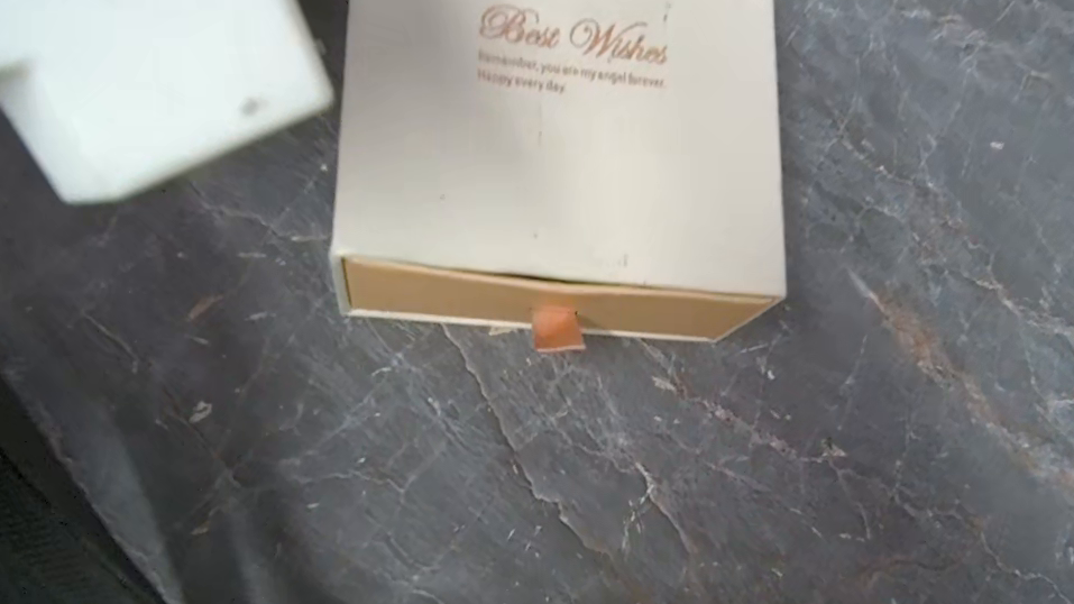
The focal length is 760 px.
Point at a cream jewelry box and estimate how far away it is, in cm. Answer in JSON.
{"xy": [557, 154], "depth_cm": 15.2}
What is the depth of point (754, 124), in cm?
16.3
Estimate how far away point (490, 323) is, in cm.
17.7
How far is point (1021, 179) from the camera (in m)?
0.223
